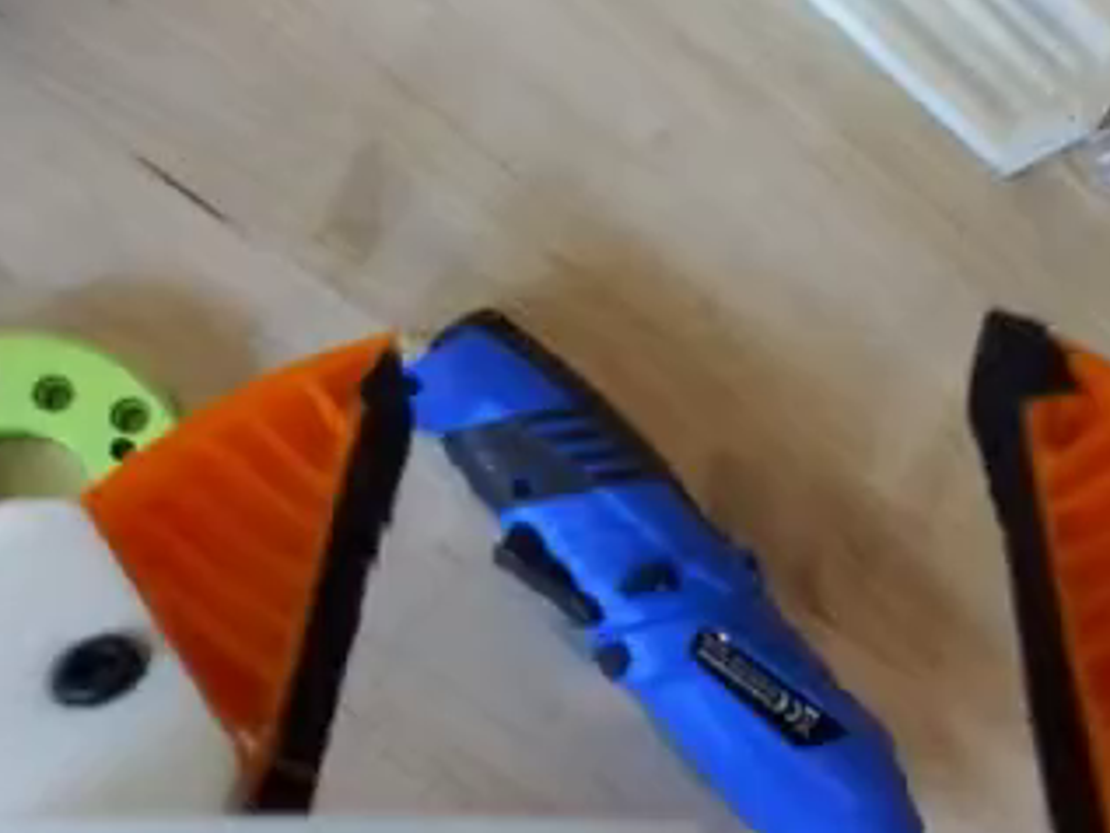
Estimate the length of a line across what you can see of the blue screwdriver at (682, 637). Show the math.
Real size ≈ 4.7 cm
Opposite edges: (628, 689), (758, 567)
Apparent size = √((758 − 628)² + (689 − 567)²) = 178 px
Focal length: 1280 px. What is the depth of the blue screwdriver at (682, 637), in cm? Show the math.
Distance = focal length × real size ÷ apparent size = 1280 × 4.7 ÷ 178 = 33.8 cm
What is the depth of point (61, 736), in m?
0.110
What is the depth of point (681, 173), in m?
0.434
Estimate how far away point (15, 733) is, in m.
0.110
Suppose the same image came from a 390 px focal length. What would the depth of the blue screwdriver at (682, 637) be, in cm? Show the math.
Distance = focal length × real size ÷ apparent size = 390 × 4.7 ÷ 178 = 10.3 cm
